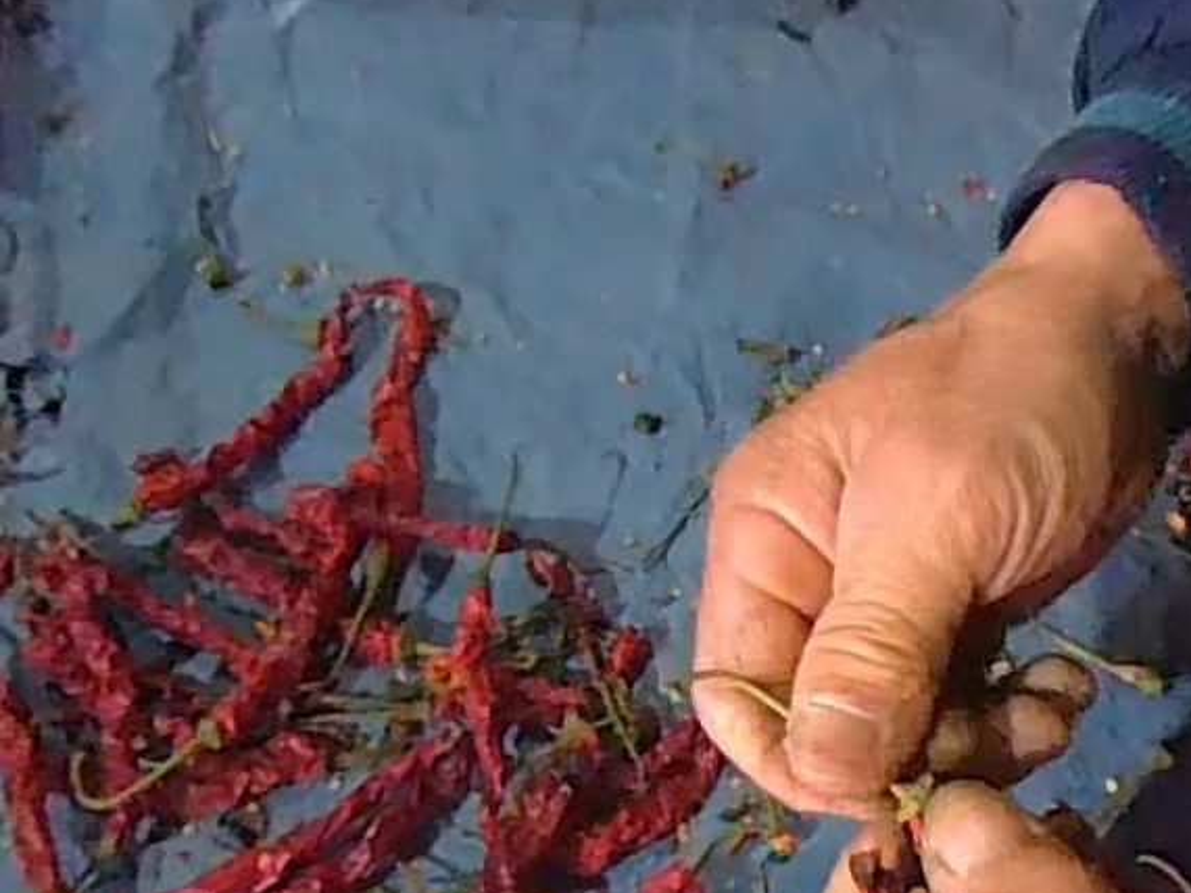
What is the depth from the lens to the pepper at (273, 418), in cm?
44.9
